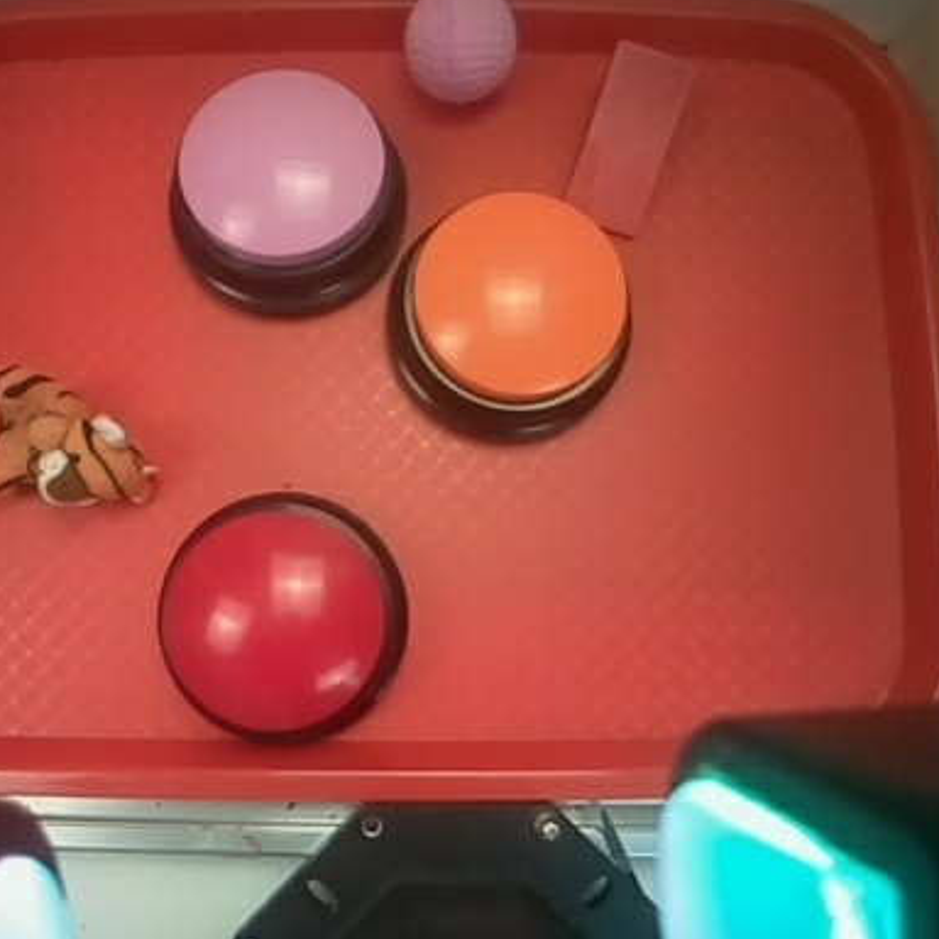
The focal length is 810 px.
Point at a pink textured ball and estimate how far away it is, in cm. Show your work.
Location: (460, 42)
Endpoints: (404, 44), (517, 44)
Size in the image = 517 - 404 = 113 px
True size ≈ 4.0 cm
Distance = focal length · true size / size in the image = 810 · 4.0 / 113 = 28.7 cm
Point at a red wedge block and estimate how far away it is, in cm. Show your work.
Location: (632, 140)
Endpoints: (591, 126), (665, 151)
Size in the image = √((665 - 591)² + (151 - 126)²) = 78 px
True size ≈ 2.9 cm
Distance = focal length · true size / size in the image = 810 · 2.9 / 78 = 30.1 cm
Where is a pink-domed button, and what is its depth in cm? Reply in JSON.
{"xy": [284, 187], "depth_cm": 26.3}
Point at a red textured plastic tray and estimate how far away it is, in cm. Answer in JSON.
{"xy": [761, 551], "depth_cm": 28.9}
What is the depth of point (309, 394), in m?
0.294
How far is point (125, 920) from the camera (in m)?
0.283
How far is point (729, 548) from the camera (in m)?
0.289
